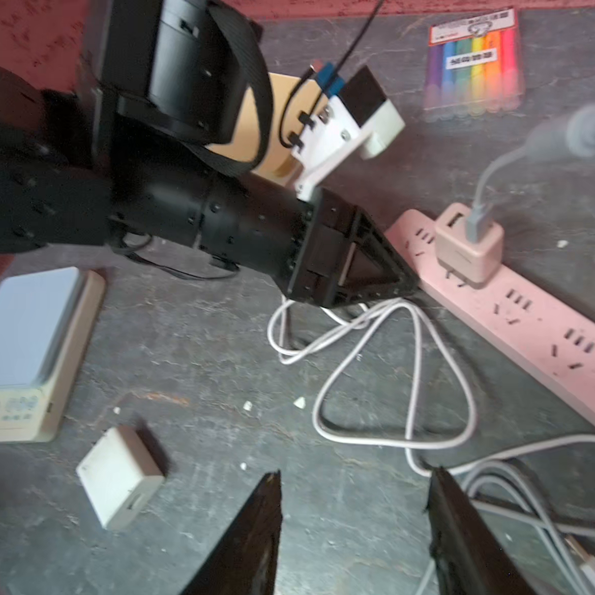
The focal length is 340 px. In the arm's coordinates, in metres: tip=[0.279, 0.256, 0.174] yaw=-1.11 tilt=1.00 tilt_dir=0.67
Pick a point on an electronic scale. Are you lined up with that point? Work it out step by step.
Electronic scale: at (21, 339)
Going straight down, the gripper lands at: (424, 498)
Error right in the picture ≈ -0.402 m
Error up in the picture ≈ 0.134 m
Picture right, in the arm's axes = (cos(yaw), sin(yaw)) = (cos(-1.11), sin(-1.11)) = (0.445, -0.896)
Picture up, in the arm's axes = (-sin(yaw), cos(yaw)) = (0.896, 0.445)
Move = error right × picture right + error up × picture up = -0.402 × (0.445, -0.896) + 0.134 × (0.896, 0.445) = (-0.059, 0.420) m
Goal = tip + move = (0.279, 0.256) + (-0.059, 0.420) = (0.220, 0.676) m
Length of the move = √((-0.059)² + 0.420²) = 0.424 m
Lined up (within 0.02 m)? 0.424 ≥ 0.02, so no
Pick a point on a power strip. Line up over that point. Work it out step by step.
Power strip: at (555, 339)
Going straight down, the gripper lands at: (424, 498)
Error right in the picture ≈ 0.094 m
Error up in the picture ≈ 0.084 m
Picture right, in the arm's axes = (cos(yaw), sin(yaw)) = (cos(-1.11), sin(-1.11)) = (0.445, -0.896)
Picture up, in the arm's axes = (-sin(yaw), cos(yaw)) = (0.896, 0.445)
Move = error right × picture right + error up × picture up = 0.094 × (0.445, -0.896) + 0.084 × (0.896, 0.445) = (0.117, -0.047) m
Goal = tip + move = (0.279, 0.256) + (0.117, -0.047) = (0.396, 0.209) m
Length of the move = √(0.117² + (-0.047)²) = 0.126 m
Already lined up (within 0.02 m)? 0.126 ≥ 0.02, so no
